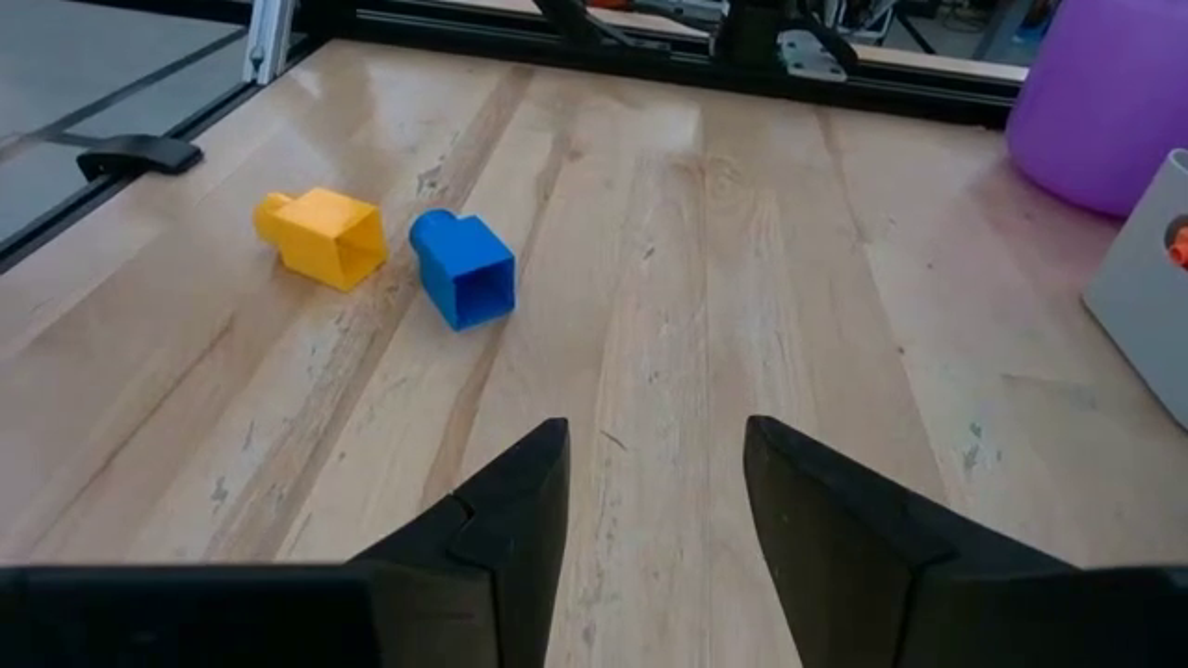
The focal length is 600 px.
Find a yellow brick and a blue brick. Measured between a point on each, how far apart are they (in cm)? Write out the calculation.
Yellow brick: at (327, 236), depth: about 26.5 cm
Blue brick: at (463, 271), depth: about 25.3 cm
Gap in the image plane: about 6.5 cm
Depth gap = 26.5 - 25.3 = 1.2 cm
Total distance = sqrt(gap in the image plane^2 + depth gap^2) = sqrt(6.5^2 + 1.2^2) = 6.6 cm
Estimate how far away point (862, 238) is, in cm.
36.2
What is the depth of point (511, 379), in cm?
25.5
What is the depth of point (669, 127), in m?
0.449
